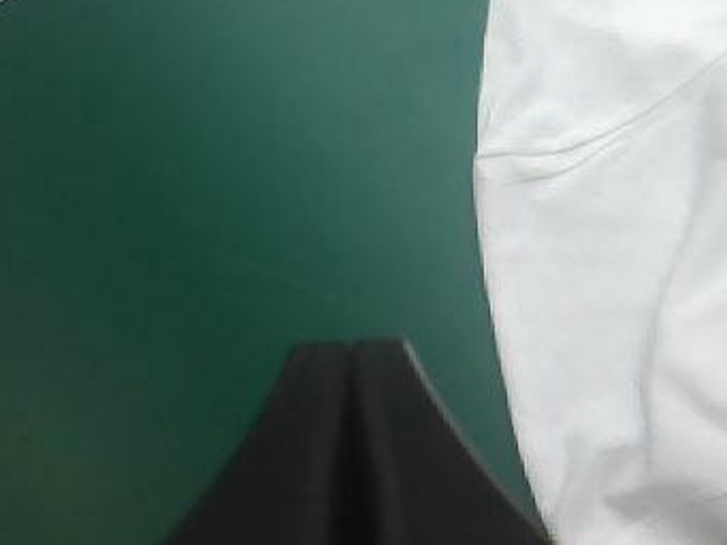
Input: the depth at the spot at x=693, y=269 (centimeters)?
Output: About 41.9 cm.
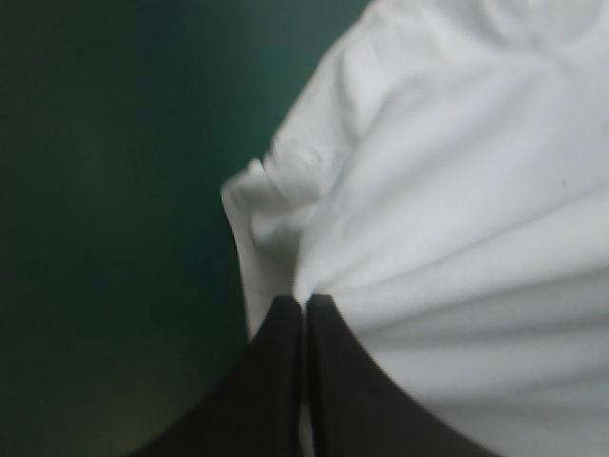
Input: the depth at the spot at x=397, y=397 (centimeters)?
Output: About 7.4 cm.
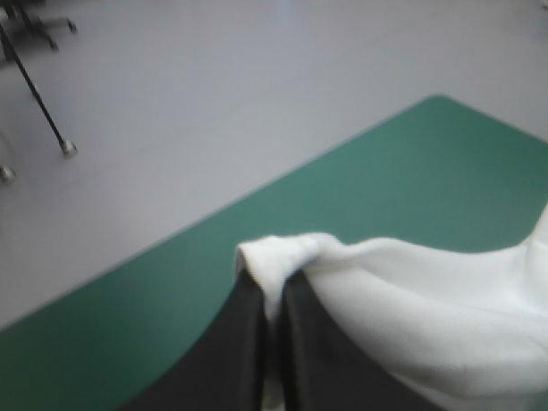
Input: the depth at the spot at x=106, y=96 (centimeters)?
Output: About 300.8 cm.
